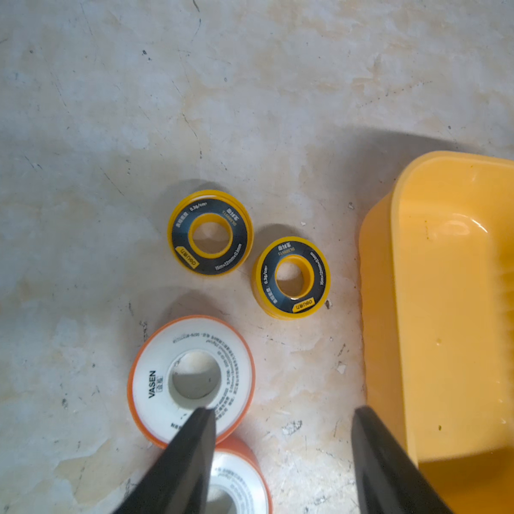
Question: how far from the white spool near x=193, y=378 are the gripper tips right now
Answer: The straight-line distance between the gripper tips and the white spool near x=193, y=378 is 12.0 cm.

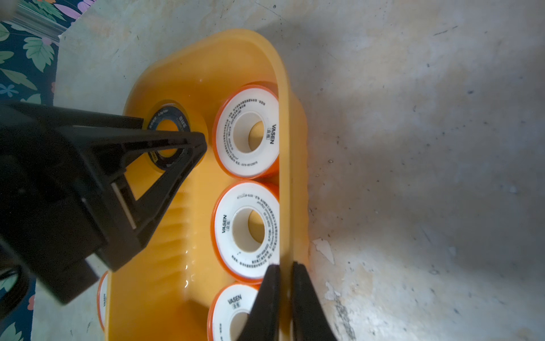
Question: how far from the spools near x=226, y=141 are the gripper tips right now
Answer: The straight-line distance between the gripper tips and the spools near x=226, y=141 is 9.3 cm.

